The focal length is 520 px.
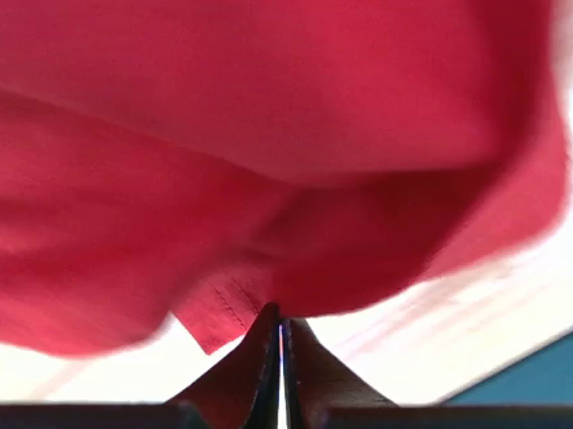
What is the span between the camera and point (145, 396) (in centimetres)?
17.4

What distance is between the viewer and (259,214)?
0.420ft

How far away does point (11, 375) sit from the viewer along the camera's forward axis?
157 mm

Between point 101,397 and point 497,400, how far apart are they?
0.525 ft

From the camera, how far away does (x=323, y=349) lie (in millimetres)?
111

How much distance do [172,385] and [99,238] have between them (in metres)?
0.07

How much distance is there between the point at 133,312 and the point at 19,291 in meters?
0.03

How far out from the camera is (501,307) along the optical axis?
177mm

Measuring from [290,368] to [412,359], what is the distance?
0.10 meters

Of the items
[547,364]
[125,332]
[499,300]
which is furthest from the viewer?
[547,364]

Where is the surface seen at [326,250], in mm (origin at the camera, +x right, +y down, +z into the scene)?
(11, 10, 136)

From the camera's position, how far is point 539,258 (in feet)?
0.54

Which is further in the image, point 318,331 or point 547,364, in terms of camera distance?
point 547,364

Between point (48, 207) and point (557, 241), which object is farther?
point (557, 241)

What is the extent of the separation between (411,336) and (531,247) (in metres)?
0.05

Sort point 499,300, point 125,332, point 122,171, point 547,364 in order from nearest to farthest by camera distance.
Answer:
point 122,171 < point 125,332 < point 499,300 < point 547,364

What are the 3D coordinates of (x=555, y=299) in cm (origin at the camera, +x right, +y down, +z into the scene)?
(9.5, 3.0, 17.9)

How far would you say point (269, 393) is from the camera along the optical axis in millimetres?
88

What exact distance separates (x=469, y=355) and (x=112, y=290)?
133mm

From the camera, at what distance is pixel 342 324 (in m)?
0.17

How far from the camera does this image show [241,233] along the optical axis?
130 millimetres

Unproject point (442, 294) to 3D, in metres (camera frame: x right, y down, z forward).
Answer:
(0.051, 0.026, 0.167)

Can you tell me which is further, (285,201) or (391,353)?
(391,353)
